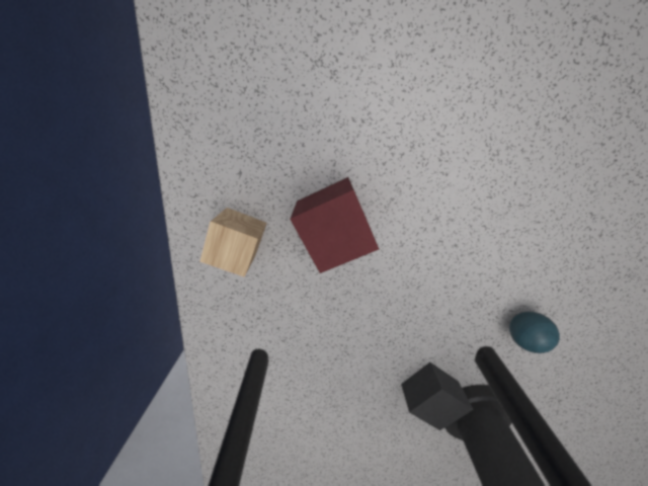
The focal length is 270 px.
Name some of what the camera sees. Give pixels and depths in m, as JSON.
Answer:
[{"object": "block", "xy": [333, 226], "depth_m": 0.207}, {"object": "ball", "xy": [534, 332], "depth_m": 0.272}, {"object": "cube", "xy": [233, 241], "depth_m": 0.227}]

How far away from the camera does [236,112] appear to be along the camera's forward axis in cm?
22.4

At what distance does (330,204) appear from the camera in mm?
200

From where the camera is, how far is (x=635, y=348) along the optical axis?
12.80 inches

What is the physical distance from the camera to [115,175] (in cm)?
65.4

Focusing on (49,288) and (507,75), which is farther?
(49,288)

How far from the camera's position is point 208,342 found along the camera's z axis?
326 millimetres

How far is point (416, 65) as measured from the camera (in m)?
0.209

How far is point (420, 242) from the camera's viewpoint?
0.270m

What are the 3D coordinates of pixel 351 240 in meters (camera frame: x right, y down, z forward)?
(0.022, -0.002, 0.212)

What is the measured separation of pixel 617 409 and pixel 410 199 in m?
0.434

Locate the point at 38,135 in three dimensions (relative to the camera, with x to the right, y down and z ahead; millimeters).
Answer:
(-495, -187, 469)

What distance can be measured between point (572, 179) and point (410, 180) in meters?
0.146

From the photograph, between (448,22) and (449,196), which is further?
(449,196)

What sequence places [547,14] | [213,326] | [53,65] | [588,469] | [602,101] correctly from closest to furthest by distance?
[547,14]
[602,101]
[213,326]
[588,469]
[53,65]

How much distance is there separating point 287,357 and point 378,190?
9.06 inches

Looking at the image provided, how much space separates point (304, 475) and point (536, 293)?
0.442 m

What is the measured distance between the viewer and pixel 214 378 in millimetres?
350
